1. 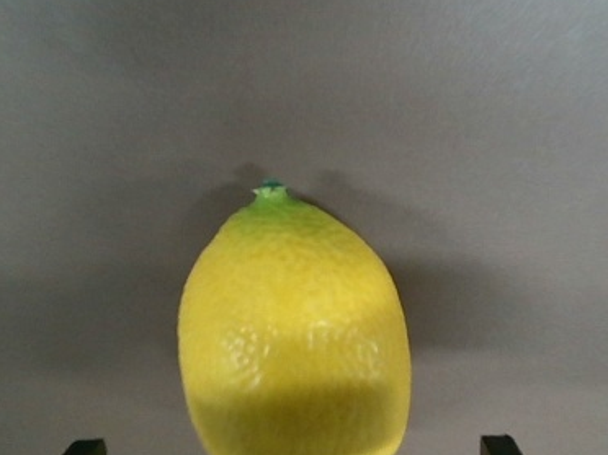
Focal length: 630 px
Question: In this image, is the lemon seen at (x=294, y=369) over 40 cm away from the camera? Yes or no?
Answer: No

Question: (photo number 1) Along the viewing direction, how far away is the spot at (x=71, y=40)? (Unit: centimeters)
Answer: 19

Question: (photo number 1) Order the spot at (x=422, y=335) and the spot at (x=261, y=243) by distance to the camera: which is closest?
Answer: spot at (x=261, y=243)

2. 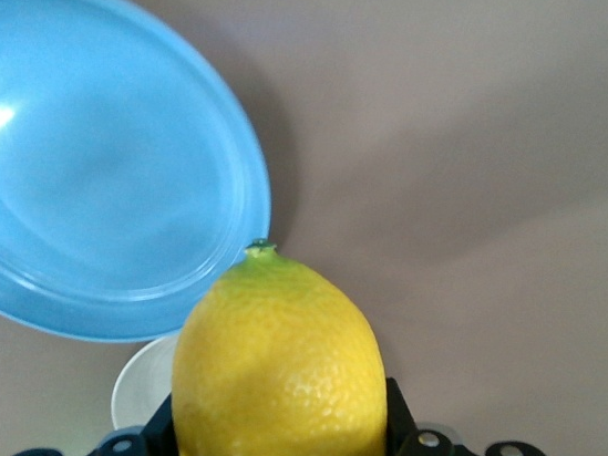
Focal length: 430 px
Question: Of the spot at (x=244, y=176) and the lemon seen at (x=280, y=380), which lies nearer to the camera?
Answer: lemon seen at (x=280, y=380)

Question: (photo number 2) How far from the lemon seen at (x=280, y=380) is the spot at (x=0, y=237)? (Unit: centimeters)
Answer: 24

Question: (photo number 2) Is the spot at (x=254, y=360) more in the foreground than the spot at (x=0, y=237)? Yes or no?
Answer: Yes

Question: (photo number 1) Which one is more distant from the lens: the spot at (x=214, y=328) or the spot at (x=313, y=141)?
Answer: spot at (x=313, y=141)

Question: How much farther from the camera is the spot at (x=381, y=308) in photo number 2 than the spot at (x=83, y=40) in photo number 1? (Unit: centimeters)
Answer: 10

